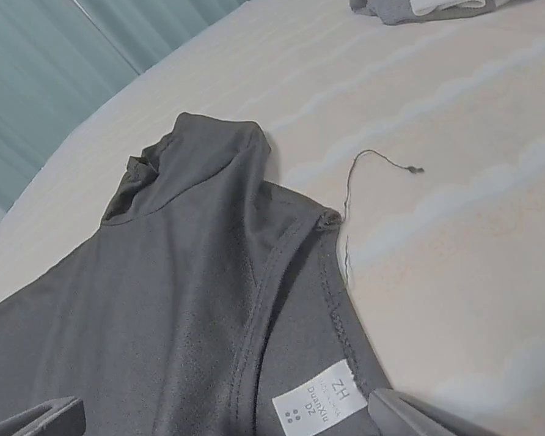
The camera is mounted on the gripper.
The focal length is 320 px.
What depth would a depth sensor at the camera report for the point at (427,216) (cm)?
14.2 centimetres
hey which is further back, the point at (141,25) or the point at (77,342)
the point at (141,25)
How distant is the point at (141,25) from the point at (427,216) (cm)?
163.9 centimetres
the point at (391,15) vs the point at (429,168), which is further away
the point at (391,15)
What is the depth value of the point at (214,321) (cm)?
14.6 centimetres
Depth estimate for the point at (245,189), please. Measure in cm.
19.5 centimetres
